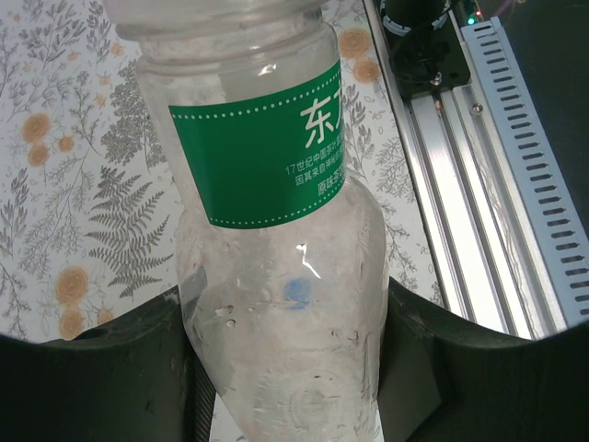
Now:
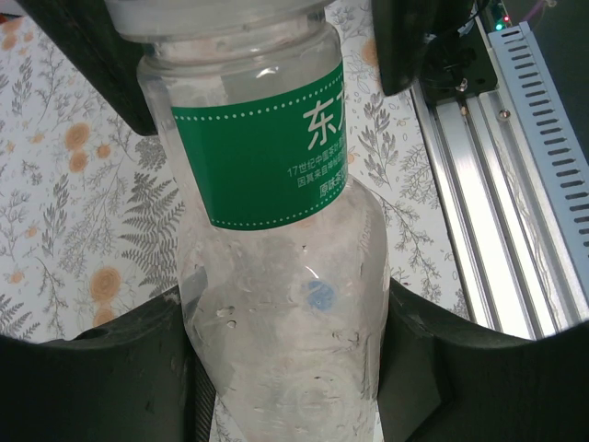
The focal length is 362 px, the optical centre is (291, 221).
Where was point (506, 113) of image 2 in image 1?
[479, 107]
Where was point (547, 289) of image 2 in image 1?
[517, 280]
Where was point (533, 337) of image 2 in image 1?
[505, 327]
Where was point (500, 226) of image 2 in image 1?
[473, 219]
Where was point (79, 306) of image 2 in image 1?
[43, 308]
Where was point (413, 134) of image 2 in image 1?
[389, 128]
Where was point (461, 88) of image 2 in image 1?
[436, 82]
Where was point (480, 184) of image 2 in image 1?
[455, 178]
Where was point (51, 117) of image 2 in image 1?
[6, 106]
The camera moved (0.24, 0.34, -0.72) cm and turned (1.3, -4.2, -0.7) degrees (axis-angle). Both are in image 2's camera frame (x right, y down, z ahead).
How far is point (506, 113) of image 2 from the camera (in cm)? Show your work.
Same point in image 1: (479, 107)
Lens distortion: small
With the camera's turn undone = (479, 107) rotated by (-1.3, 4.2, 0.7) degrees = (514, 114)
Disparity in x = 514 - 506 = 8 px, too small to triangulate
Estimated depth ~ 35.1 cm
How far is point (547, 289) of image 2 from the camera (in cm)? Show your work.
Same point in image 1: (517, 280)
Lens distortion: small
With the camera's turn undone = (517, 280) rotated by (-1.3, 4.2, 0.7) degrees = (556, 295)
Disparity in x = 556 - 547 = 9 px, too small to triangulate
Estimated depth ~ 30.4 cm
